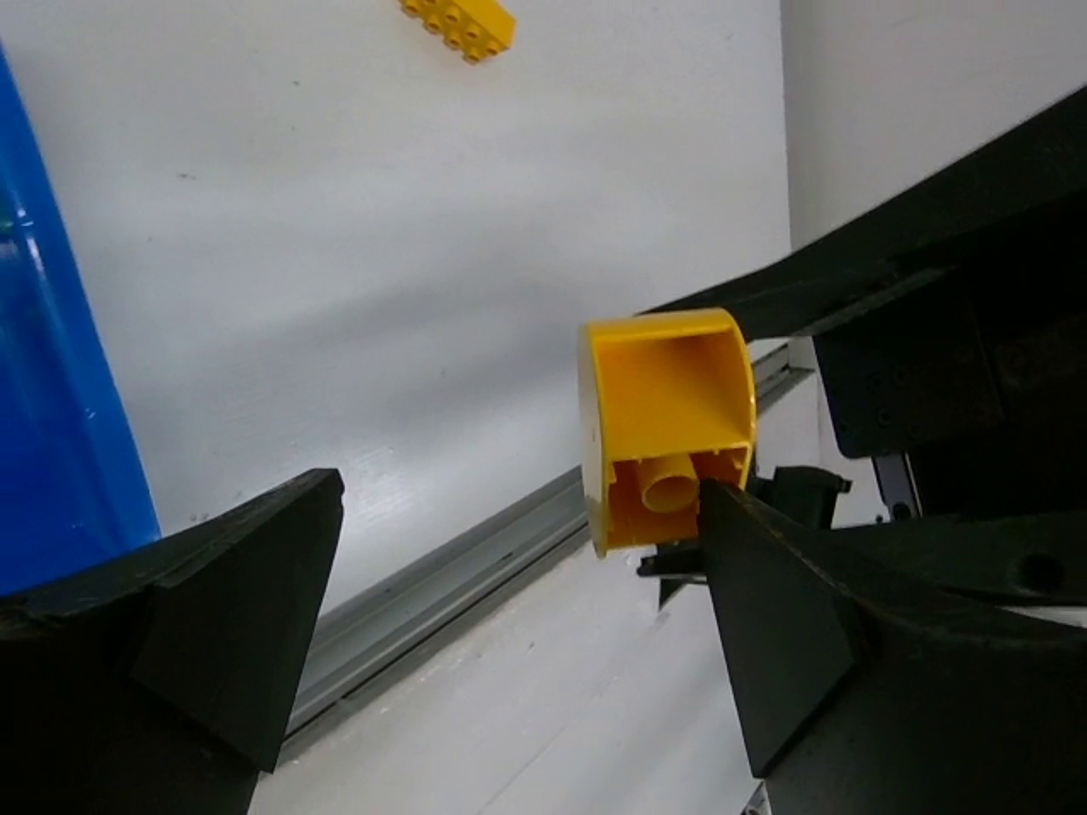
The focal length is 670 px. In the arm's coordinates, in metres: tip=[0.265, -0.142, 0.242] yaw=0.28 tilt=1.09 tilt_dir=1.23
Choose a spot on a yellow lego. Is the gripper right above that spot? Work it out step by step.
Yellow lego: pixel (666, 382)
Going straight down, the gripper lands at: (156, 423)
Gap right in the picture ≈ 0.014 m
Gap up in the picture ≈ 0.024 m
Picture right, in the arm's axes = (cos(yaw), sin(yaw)) = (cos(0.28), sin(0.28)) = (0.961, 0.276)
Picture up, in the arm's axes = (-sin(yaw), cos(yaw)) = (-0.276, 0.961)
Move = gap right · picture right + gap up · picture up = 0.014 · (0.961, 0.276) + 0.024 · (-0.276, 0.961) = (0.007, 0.027) m
New position = tip + move = (0.265, -0.142) + (0.007, 0.027) = (0.272, -0.115) m
Distance to move = √(0.007² + 0.027²) = 0.028 m
Lined up (within 0.02 m)? 0.028 ≥ 0.02, so no
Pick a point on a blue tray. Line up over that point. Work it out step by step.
Blue tray: pixel (77, 510)
Going straight down, the gripper lands at: (156, 423)
Gap right in the picture ≈ -0.036 m
Gap up in the picture ≈ -0.032 m
Picture right, in the arm's axes = (cos(yaw), sin(yaw)) = (cos(0.28), sin(0.28)) = (0.961, 0.276)
Picture up, in the arm's axes = (-sin(yaw), cos(yaw)) = (-0.276, 0.961)
Move = gap right · picture right + gap up · picture up = -0.036 · (0.961, 0.276) + (-0.032) · (-0.276, 0.961) = (-0.026, -0.041) m
New position = tip + move = (0.265, -0.142) + (-0.026, -0.041) = (0.239, -0.183) m
Distance to move = √((-0.026)² + (-0.041)²) = 0.049 m
Lined up to begin with (within 0.02 m)? 0.049 ≥ 0.02, so no
